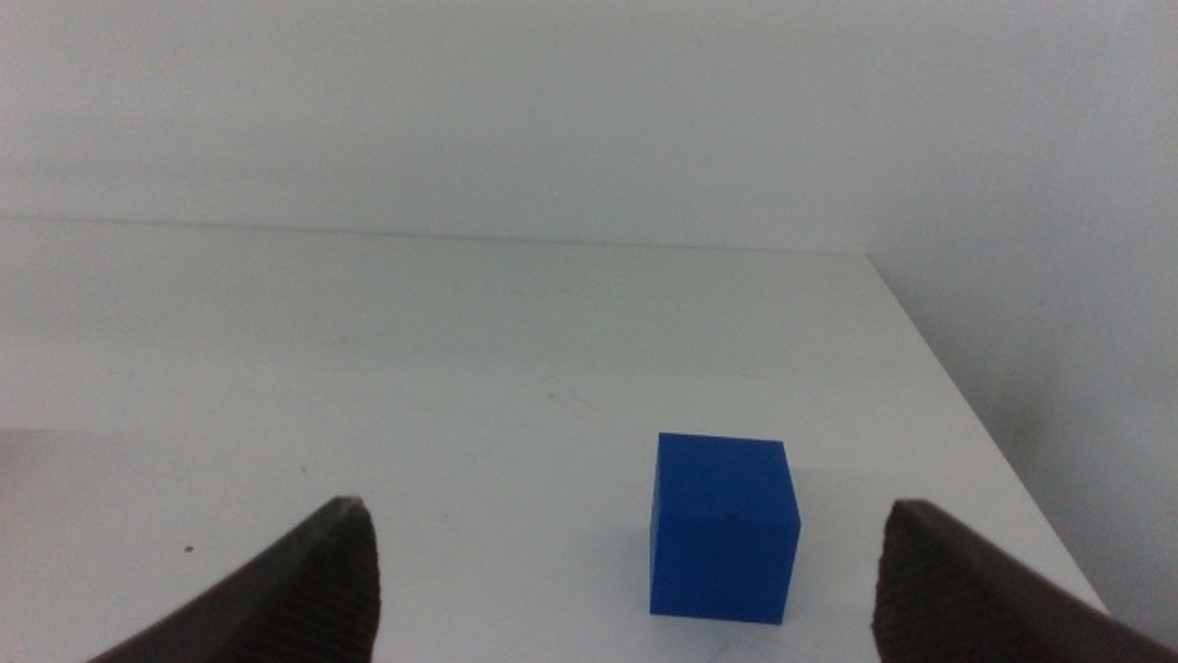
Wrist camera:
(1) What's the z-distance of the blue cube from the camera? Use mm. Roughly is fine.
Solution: 286 mm.
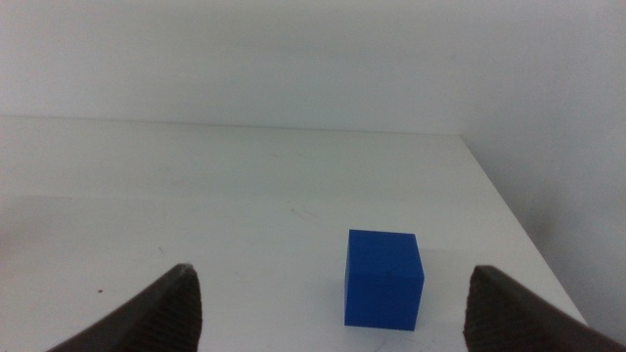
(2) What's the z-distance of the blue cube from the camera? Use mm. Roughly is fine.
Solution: 287 mm.
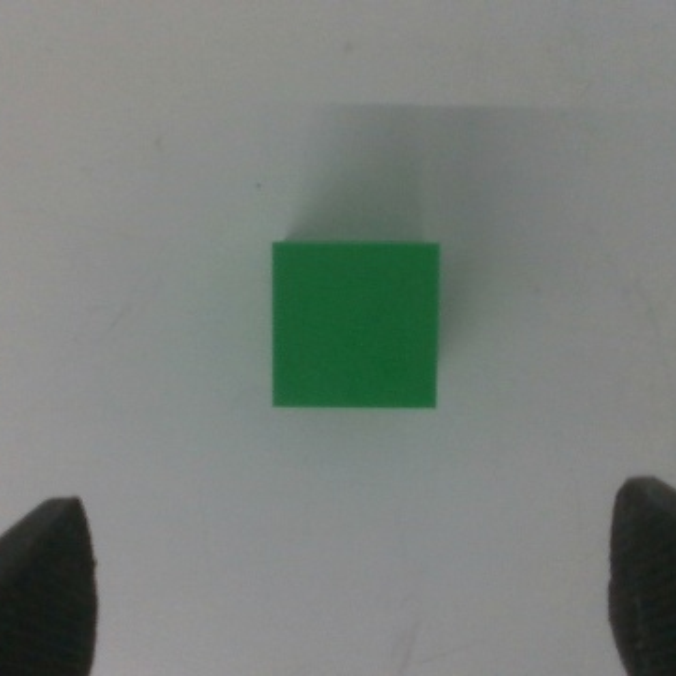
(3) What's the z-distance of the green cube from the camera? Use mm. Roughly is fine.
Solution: 244 mm.
